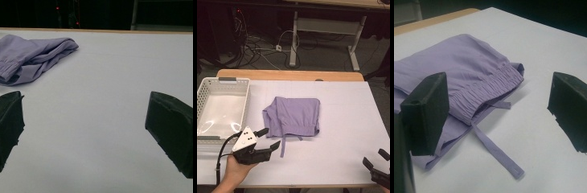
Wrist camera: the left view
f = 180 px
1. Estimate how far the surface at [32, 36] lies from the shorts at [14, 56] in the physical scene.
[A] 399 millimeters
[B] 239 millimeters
B
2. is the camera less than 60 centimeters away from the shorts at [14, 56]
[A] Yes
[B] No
A
